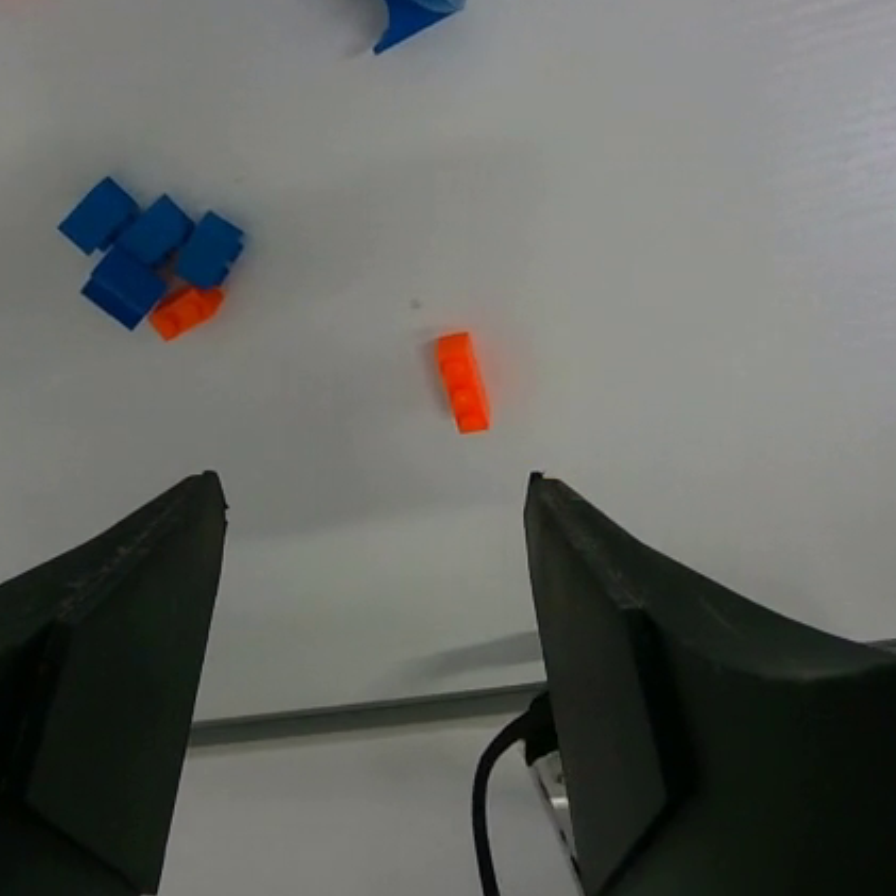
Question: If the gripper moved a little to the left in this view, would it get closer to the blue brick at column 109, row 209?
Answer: yes

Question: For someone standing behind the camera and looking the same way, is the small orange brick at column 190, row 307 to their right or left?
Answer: left

